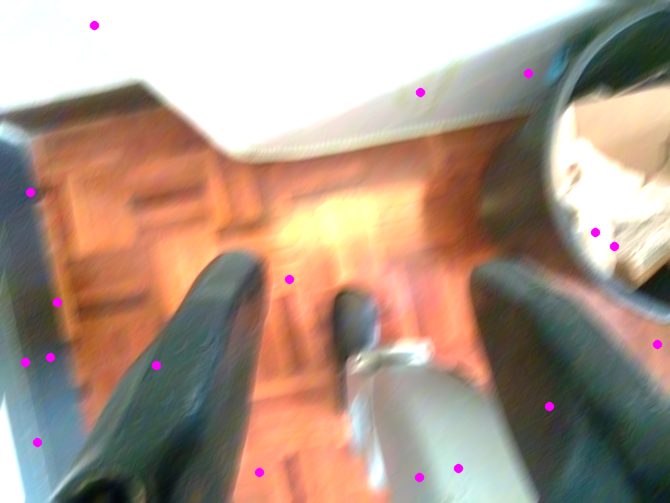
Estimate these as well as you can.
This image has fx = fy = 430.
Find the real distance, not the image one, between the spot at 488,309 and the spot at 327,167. The estimated distance from the spot at 327,167 to the spot at 488,309 is 59.5 centimeters.
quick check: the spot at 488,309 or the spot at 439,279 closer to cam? Between the spot at 488,309 and the spot at 439,279, the lens is nearest to the spot at 488,309.
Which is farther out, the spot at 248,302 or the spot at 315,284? Measured from the camera, the farther of the spot at 248,302 and the spot at 315,284 is the spot at 315,284.
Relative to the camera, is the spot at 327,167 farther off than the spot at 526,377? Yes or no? yes
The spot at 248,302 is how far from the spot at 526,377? Straight-line distance, the spot at 526,377 to the spot at 248,302: 5.4 centimeters.
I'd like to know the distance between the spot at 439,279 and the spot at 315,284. The real-world distance between the spot at 439,279 and the spot at 315,284 is approximately 19.7 centimeters.
